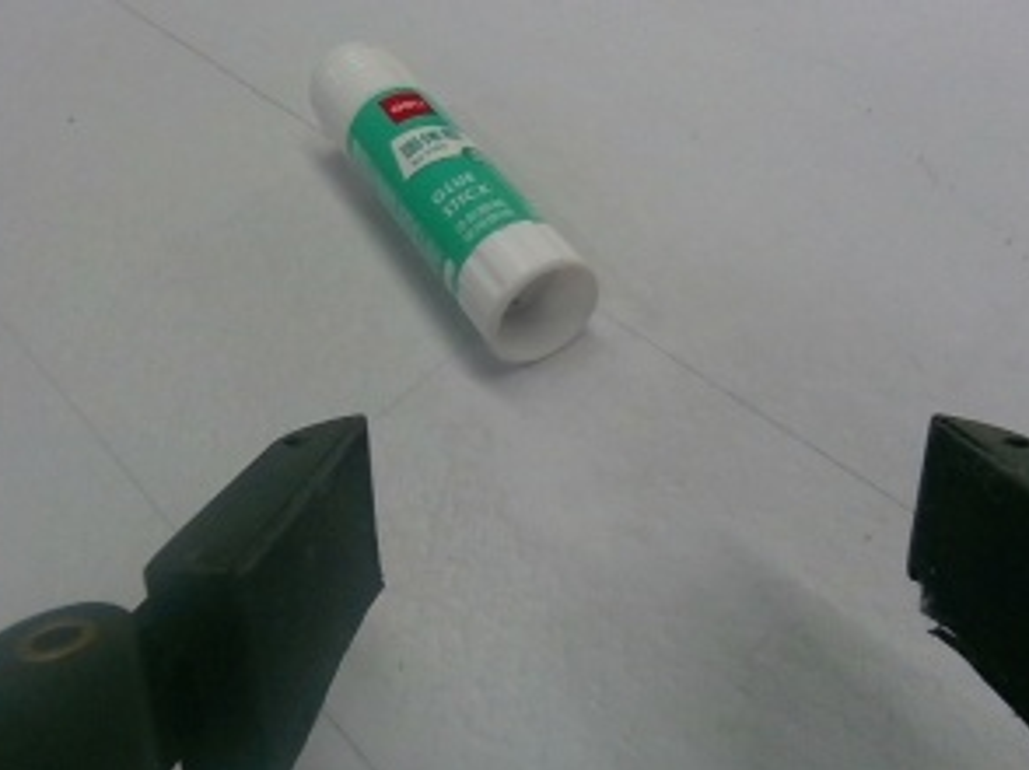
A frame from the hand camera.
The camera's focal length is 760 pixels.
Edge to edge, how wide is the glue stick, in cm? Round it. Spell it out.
two centimetres

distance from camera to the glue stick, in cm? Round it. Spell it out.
fourteen centimetres

